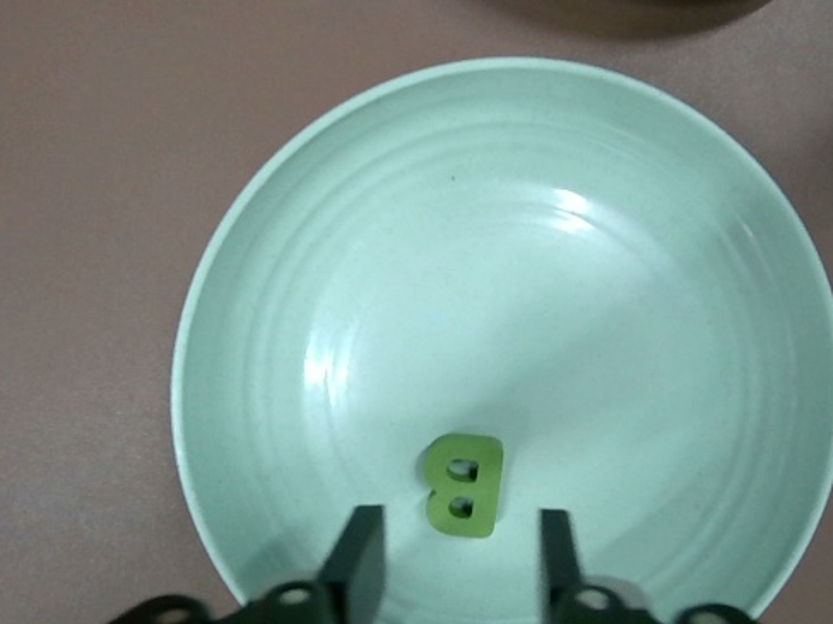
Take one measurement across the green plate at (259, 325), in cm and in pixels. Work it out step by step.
Real size ≈ 19.6 cm
Edges: (189, 505), (814, 250)
Size in pixels = √((814 − 189)² + (505 − 250)²) = 675 px
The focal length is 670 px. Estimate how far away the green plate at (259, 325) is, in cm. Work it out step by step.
Distance = focal length × real size ÷ size in pixels = 670 × 19.6 ÷ 675 = 19.5 cm
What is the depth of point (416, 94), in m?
0.19
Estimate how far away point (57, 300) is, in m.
0.21
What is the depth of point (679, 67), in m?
0.22
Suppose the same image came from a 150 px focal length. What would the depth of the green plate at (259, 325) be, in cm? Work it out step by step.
Distance = focal length × real size ÷ size in pixels = 150 × 19.6 ÷ 675 = 4.4 cm
